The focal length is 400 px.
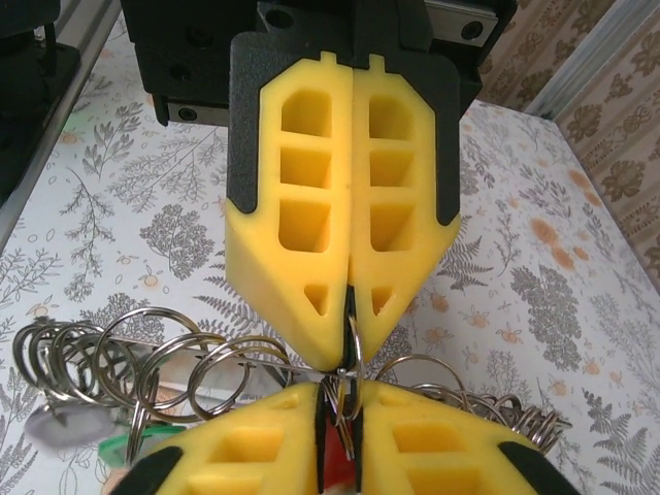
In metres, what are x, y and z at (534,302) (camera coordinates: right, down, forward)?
(0.218, 0.060, 0.433)

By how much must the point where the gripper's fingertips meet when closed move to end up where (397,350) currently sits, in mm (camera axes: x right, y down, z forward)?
(54, 52, 251)

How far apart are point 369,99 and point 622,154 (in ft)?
2.36

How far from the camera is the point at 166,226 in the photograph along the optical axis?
13.44 inches

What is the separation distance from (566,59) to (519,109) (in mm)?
114

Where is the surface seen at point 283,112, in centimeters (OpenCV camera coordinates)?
(-1.0, -2.8, 8.3)

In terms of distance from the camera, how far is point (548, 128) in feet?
2.28

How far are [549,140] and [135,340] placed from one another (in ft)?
2.24

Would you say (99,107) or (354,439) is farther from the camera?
(99,107)

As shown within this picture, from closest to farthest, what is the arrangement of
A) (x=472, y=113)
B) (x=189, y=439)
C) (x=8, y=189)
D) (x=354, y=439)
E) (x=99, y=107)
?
(x=189, y=439) < (x=354, y=439) < (x=8, y=189) < (x=99, y=107) < (x=472, y=113)

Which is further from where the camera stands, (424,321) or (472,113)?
(472,113)

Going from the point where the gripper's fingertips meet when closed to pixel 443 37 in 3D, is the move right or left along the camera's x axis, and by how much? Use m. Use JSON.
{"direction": "right", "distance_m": 0.031}

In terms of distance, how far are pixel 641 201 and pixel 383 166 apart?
2.229 feet

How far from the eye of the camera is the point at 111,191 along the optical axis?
343 mm

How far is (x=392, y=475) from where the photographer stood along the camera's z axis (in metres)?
0.06

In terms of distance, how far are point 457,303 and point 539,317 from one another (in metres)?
0.10

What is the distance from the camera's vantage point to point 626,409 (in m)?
0.39

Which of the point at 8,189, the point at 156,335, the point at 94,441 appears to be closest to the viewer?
the point at 94,441

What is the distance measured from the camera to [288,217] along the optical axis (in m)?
0.08

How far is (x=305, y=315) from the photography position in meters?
0.08

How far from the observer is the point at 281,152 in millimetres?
82

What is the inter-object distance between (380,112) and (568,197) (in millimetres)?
595

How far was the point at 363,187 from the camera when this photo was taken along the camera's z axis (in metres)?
0.08

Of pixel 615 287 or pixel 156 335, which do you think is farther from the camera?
pixel 615 287

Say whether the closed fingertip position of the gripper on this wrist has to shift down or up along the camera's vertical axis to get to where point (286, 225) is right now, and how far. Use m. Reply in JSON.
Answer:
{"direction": "up", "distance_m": 0.040}

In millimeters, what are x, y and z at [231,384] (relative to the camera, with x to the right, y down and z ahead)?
(-70, 94, 275)

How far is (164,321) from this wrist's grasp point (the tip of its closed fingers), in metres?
0.24
